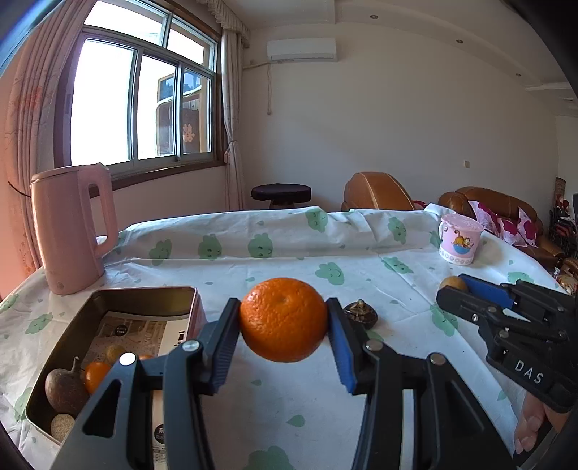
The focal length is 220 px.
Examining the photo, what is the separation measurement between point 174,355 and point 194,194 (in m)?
1.923

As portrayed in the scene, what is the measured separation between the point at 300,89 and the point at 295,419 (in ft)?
8.877

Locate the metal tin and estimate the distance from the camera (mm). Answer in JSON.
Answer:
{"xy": [145, 295], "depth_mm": 217}

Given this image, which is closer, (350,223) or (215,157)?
(350,223)

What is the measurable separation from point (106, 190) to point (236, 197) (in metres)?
2.079

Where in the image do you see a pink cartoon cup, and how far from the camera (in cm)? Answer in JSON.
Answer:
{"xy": [459, 244], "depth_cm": 33.1}

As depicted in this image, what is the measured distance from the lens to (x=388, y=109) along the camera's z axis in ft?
6.306

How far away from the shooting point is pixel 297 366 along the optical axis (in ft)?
0.599

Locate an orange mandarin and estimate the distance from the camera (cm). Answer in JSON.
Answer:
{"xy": [284, 318], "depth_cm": 9.7}

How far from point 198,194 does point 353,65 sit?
87.58 inches

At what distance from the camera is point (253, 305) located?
0.104 meters

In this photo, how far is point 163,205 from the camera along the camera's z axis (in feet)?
4.603

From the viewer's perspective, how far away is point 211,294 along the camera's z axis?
283 millimetres

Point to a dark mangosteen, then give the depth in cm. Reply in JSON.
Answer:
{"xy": [360, 315], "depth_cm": 21.9}

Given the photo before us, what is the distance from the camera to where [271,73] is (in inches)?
78.44

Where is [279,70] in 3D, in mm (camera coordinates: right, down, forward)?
(-41, -2056, 1960)

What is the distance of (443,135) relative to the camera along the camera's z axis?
185.8 centimetres

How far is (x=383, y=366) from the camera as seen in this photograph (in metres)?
0.064

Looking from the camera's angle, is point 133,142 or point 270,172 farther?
point 270,172

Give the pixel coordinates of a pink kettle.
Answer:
[70, 231]

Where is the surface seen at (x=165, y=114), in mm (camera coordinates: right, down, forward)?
(-944, -1076, 1361)

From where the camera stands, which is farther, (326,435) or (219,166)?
(219,166)
